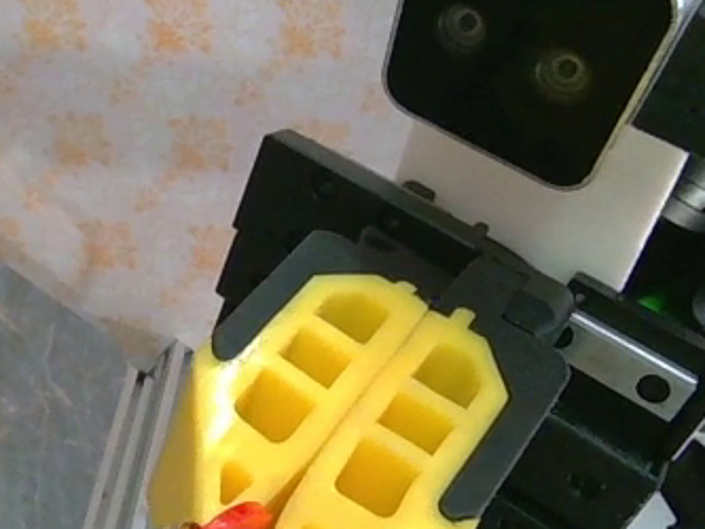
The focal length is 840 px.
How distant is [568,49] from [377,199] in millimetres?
48

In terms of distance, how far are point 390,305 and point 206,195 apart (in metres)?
0.540

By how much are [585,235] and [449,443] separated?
2.48 inches

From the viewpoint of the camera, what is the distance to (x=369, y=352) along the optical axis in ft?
0.453

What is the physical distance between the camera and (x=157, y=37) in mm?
600

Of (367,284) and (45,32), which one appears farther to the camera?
(45,32)

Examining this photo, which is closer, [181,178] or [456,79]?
[456,79]

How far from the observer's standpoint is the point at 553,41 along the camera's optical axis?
0.138 metres

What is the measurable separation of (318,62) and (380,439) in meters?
0.521

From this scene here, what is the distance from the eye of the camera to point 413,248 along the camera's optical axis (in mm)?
170

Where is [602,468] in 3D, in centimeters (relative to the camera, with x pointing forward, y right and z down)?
(16.9, 4.8, 4.0)

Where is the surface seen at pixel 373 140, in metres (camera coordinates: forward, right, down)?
(0.651, 0.014, -0.094)

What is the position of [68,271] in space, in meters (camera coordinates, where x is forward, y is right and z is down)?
(0.696, -0.246, 0.006)

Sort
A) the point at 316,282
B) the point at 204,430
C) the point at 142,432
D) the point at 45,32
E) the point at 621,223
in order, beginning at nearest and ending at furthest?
the point at 204,430
the point at 316,282
the point at 621,223
the point at 45,32
the point at 142,432

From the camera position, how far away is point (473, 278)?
0.512 ft

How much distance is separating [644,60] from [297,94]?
1.680 ft

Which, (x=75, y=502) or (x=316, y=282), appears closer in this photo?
(x=316, y=282)

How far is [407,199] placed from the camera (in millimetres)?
174

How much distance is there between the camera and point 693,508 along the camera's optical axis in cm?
45.2

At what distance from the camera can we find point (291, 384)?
5.13 inches

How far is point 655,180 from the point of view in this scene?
159 millimetres

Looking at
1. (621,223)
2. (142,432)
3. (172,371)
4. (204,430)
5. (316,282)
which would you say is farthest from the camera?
(172,371)

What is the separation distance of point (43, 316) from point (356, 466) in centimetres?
54.8
